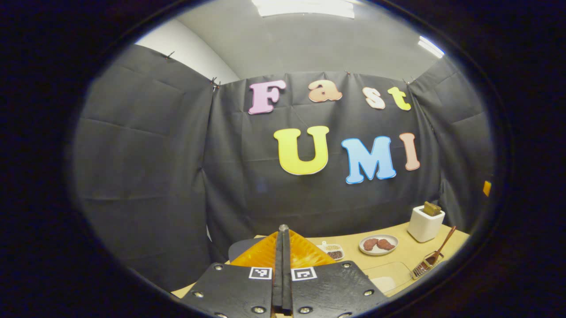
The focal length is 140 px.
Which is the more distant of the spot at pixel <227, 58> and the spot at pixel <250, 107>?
the spot at pixel <227, 58>
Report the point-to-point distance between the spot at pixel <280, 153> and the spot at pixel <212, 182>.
55.2 centimetres
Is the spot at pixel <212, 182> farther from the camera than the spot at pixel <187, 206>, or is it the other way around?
the spot at pixel <212, 182>
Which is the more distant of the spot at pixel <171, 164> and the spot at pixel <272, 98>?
the spot at pixel <272, 98>
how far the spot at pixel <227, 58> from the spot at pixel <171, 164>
267.1 centimetres
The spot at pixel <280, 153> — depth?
89.3 centimetres
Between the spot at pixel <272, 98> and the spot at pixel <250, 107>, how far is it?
19.5 centimetres
